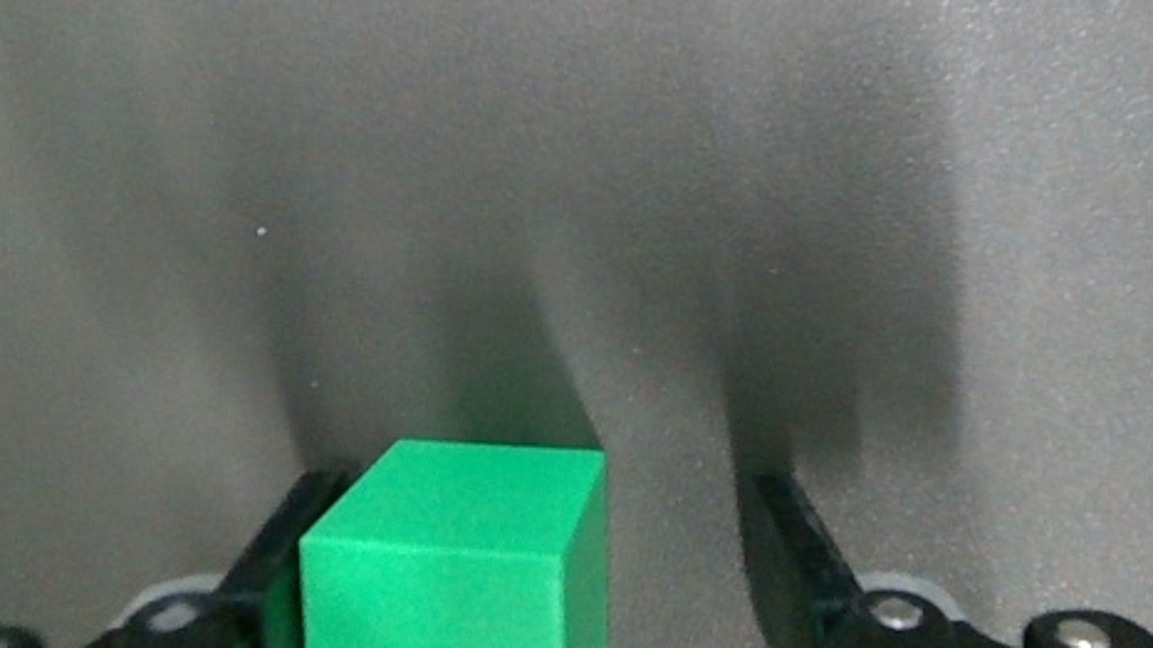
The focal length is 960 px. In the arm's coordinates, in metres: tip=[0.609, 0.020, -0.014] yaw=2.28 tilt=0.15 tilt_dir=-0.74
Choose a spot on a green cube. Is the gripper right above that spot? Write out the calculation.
Green cube: at (454, 617)
Spot straight below the gripper: (553, 553)
Offset right in the image ≈ -0.004 m
Offset up in the image ≈ 0.012 m (as if seen from straight overhead; perspective puts the point's pixel below the landing spot)
Image right, in the arm's axes = (cos(yaw), sin(yaw)) = (cos(2.28), sin(2.28)) = (-0.651, 0.759)
Image up, in the arm's axes = (-sin(yaw), cos(yaw)) = (-0.759, -0.651)
Move = offset right · image right + offset up · image up = -0.004 · (-0.651, 0.759) + 0.012 · (-0.759, -0.651) = (-0.007, -0.011) m
Goal = tip + move = (0.609, 0.020) + (-0.007, -0.011) = (0.602, 0.009) m
Length of the move = √((-0.007)² + (-0.011)²) = 0.013 m
Lined up (within 0.02 m)? 0.013 < 0.02, so yes
